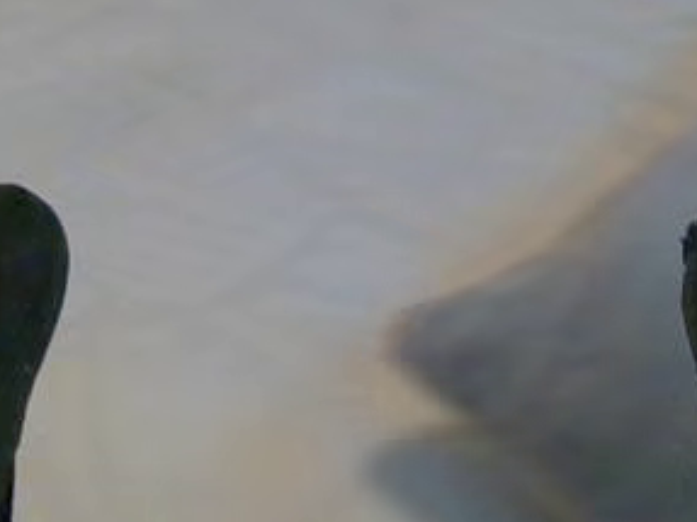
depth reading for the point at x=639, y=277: 9.5 inches
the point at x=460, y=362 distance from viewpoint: 10.2 inches
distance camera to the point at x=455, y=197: 17.2 inches
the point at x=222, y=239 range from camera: 16.1 inches
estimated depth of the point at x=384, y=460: 13.1 inches
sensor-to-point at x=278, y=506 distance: 12.5 inches
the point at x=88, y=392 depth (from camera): 13.7 inches
